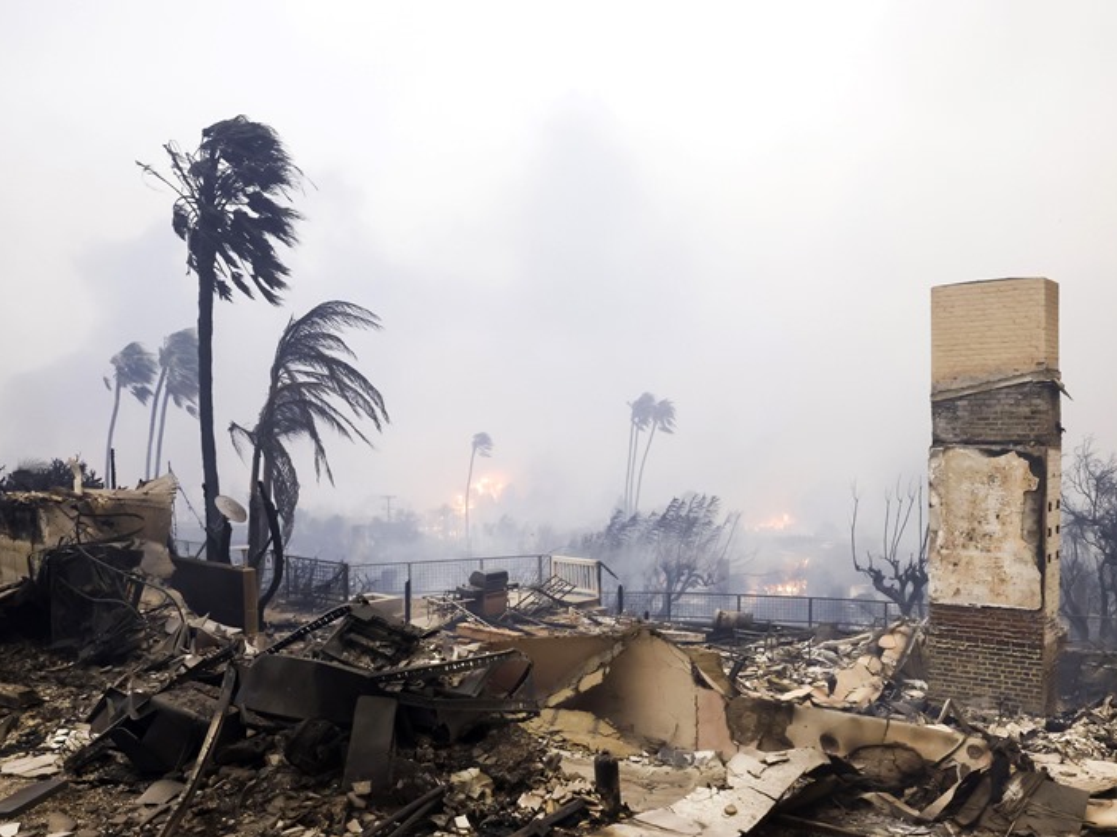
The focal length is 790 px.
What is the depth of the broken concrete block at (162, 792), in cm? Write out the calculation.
Edges: (136, 802), (183, 783)
Actual span ≈ 38.1 cm
Apparent span = √((183 − 136)² + (802 − 783)²) = 51 px
Distance from the camera = focal length × actual span ÷ apparent span = 790 × 38.1 ÷ 51 = 590.2 cm
